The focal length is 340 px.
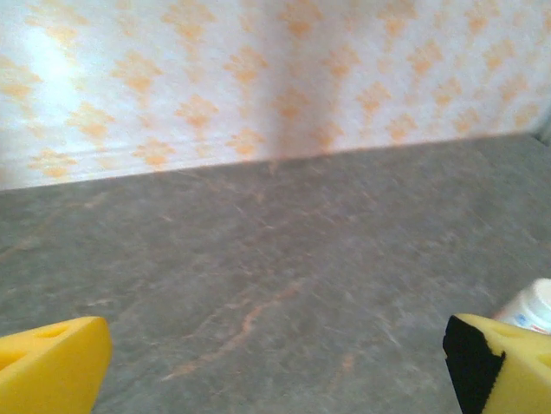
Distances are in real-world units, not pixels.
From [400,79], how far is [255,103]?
9.54 inches

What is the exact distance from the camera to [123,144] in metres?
0.49

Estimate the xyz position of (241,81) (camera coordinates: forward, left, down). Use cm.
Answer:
(48.1, 4.9, -17.8)

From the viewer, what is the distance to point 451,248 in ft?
1.56

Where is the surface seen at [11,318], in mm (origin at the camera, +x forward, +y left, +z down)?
(359, 284, 120)

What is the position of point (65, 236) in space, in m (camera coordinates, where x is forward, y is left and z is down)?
(0.440, 0.276, 0.039)

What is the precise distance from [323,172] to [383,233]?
147 mm

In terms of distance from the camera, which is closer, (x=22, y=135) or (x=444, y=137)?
(x=22, y=135)

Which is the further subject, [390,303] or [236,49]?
[236,49]

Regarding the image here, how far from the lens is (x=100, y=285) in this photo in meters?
0.39

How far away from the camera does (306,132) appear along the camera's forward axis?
1.880 ft

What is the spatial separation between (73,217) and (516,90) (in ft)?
2.57

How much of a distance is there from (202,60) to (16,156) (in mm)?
290

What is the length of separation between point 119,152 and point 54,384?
0.48 metres

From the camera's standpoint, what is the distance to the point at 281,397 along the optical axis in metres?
0.33

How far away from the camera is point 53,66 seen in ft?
1.32

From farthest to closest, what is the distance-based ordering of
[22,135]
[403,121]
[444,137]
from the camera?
1. [444,137]
2. [403,121]
3. [22,135]

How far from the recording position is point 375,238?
1.565ft

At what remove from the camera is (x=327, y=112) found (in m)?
0.56

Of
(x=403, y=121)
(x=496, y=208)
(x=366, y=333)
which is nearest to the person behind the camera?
(x=366, y=333)

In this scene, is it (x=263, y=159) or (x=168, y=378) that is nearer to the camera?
(x=168, y=378)

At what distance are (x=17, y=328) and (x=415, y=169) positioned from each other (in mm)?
602

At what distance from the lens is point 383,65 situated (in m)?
0.53
